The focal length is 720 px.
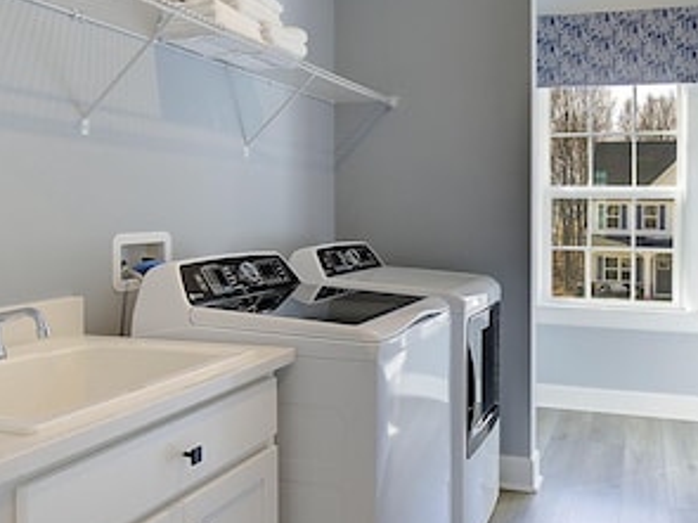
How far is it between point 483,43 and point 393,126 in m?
0.53

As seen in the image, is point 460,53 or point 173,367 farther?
point 460,53

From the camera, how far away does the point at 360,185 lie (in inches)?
128

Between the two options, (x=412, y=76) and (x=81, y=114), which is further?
(x=412, y=76)

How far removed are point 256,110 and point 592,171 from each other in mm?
2502

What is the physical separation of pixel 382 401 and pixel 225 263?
663 millimetres

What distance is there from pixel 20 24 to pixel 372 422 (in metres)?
1.23

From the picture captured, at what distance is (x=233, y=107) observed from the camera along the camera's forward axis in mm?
2522

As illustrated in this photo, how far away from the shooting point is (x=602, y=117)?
14.1 ft

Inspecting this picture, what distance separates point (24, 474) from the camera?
3.41 ft

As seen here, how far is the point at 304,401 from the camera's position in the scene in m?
1.77

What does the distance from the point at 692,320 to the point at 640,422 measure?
66 centimetres

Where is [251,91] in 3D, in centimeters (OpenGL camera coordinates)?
(-35, 63, -263)

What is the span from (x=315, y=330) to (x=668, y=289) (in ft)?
10.5

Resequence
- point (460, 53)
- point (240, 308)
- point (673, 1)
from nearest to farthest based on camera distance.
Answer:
point (240, 308)
point (460, 53)
point (673, 1)

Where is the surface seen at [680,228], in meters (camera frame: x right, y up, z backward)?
(1.99, 0.20, -4.17)

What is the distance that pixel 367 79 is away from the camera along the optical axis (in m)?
3.21

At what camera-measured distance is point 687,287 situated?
4172 millimetres

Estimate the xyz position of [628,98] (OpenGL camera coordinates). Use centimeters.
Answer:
(171, 100, -421)

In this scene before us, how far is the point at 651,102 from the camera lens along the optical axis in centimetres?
416

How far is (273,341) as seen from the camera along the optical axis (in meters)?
1.77

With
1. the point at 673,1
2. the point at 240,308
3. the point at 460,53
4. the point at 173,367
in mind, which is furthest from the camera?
the point at 673,1

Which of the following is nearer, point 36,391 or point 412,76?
point 36,391
